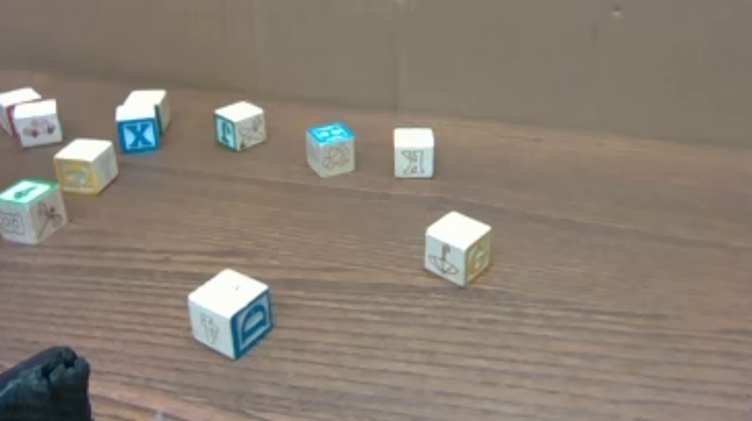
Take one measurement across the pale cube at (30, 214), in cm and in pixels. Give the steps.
Physical size ≈ 4.2 cm
Edges: (22, 180), (37, 242)
Size in the image = √((37 - 22)² + (242 - 180)²) = 64 px
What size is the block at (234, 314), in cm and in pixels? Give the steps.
Physical size ≈ 4.4 cm
Edges: (192, 291), (266, 331)
Size in the image = √((266 - 192)² + (331 - 291)²) = 84 px
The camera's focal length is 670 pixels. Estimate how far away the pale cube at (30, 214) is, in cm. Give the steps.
Depth = focal length · physical size / size in the image = 670 · 4.2 / 64 = 44.0 cm
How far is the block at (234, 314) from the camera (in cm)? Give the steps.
Depth = focal length · physical size / size in the image = 670 · 4.4 / 84 = 35.1 cm
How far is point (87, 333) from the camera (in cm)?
36.3
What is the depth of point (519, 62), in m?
0.612
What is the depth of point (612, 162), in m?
0.567
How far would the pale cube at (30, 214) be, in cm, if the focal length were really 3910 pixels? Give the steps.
Depth = focal length · physical size / size in the image = 3910 · 4.2 / 64 = 256.6 cm
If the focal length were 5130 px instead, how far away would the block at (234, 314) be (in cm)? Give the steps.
Depth = focal length · physical size / size in the image = 5130 · 4.4 / 84 = 268.7 cm
